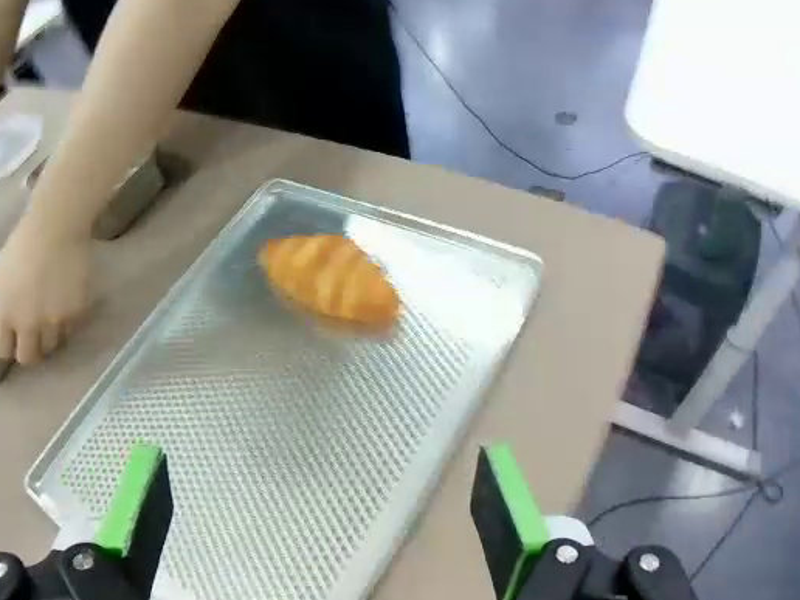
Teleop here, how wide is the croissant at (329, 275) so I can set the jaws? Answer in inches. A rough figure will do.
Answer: Around 3 inches.
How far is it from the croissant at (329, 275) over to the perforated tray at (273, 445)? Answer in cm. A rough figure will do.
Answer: Around 14 centimetres.
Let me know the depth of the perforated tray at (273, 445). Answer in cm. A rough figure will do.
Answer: Around 43 centimetres.
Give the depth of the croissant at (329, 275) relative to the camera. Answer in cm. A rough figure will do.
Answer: Around 46 centimetres.
